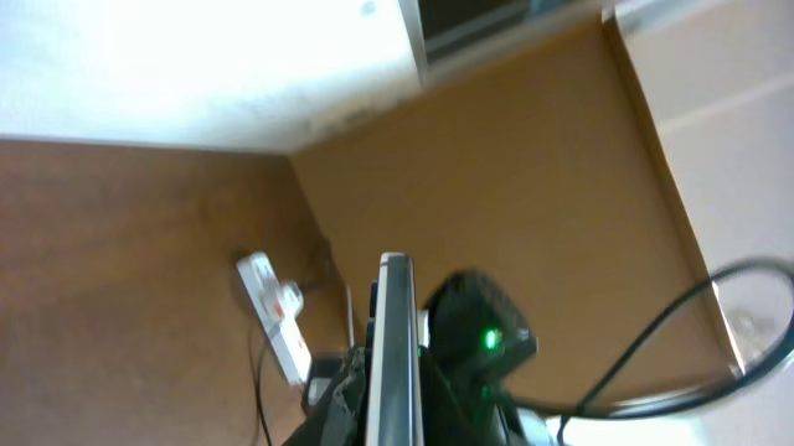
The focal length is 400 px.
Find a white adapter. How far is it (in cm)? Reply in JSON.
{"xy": [277, 297], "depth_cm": 59.1}
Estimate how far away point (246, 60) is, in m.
0.39
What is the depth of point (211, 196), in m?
0.61
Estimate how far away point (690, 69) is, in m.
1.82
